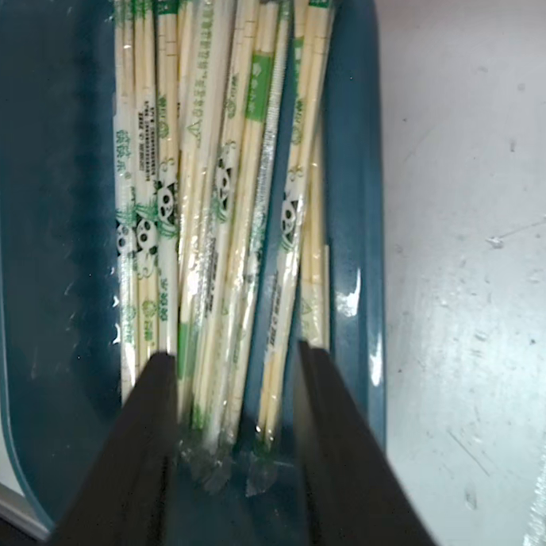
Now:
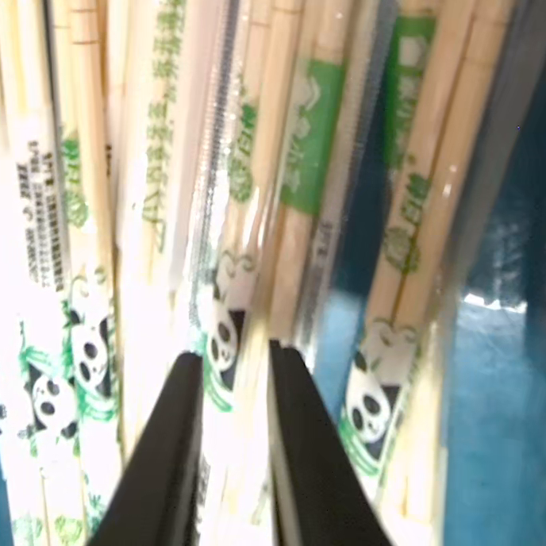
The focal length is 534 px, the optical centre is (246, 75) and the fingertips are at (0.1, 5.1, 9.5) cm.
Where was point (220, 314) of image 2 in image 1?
[222, 174]
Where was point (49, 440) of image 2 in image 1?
[143, 256]
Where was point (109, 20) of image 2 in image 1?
[181, 45]
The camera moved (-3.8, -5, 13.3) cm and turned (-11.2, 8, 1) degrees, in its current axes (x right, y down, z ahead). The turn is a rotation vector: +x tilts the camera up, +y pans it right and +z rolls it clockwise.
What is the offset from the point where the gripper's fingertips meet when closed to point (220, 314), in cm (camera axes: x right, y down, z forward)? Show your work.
In image 1: (222, 174)
Lens distortion: small
Without the rotation = (222, 174) rotated by (11.2, -8, -1) degrees = (148, 70)
Disparity in y = 70 - 314 = -244 px
Pixels from centre = 70 - 75 = -5 px
Depth = (focal length × move down - pixels from centre × move ahead) / disparity = (534 × (-5) - (-5) × 13.3) / (-244) = (-2670 - (-66.5)) / (-244) = -2603.5 / (-244) = 10.7 cm
Right of the camera ≈ -0.5 cm
Down from the camera ≈ 4.5 cm
Offset = (right, down, depth) - fingertips = (-0.5, 4.5, 10.7) - (0.1, 5.1, 9.5) = (-0.6, -0.6, 1.2) cm
If I closed now, would that point be between the fingertips? maybe
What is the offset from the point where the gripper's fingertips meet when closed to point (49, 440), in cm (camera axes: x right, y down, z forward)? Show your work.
In image 1: (143, 256)
Lens distortion: small
Without the rotation = (143, 256) rotated by (11.2, -8, -1) degrees = (72, 152)
Disparity in y = 152 - 440 = -288 px
Pixels from centre = 152 - 75 = 77 px
Depth = (focal length × move down - pixels from centre × move ahead) / disparity = (534 × (-5) - 77 × 13.3) / (-288) = (-2670 - 1024.1) / (-288) = -3694.1 / (-288) = 12.8 cm
Right of the camera ≈ -4.7 cm
Down from the camera ≈ 8.2 cm
Offset = (right, down, depth) - fingertips = (-4.7, 8.2, 12.8) - (0.1, 5.1, 9.5) = (-4.8, 3.1, 3.3) cm
If I closed now, would that point be between the fingertips? no
